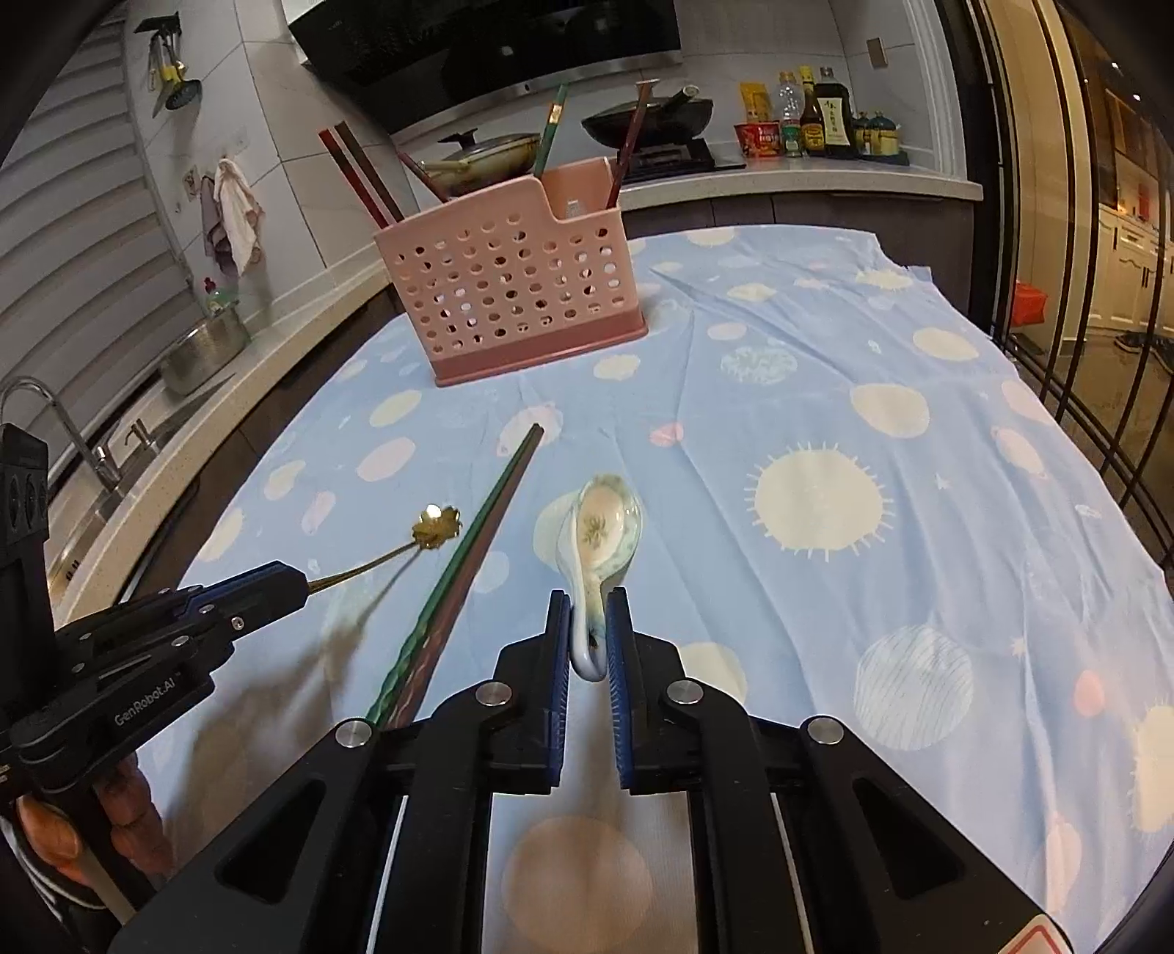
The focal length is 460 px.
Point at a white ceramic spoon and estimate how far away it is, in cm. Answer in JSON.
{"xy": [601, 528], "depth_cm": 14.9}
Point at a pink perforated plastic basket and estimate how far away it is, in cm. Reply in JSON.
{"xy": [503, 282], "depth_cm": 30.5}
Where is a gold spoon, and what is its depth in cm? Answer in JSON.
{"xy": [438, 525], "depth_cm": 23.0}
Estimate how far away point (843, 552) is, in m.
0.162
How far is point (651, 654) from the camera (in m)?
0.093
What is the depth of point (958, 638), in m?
0.120
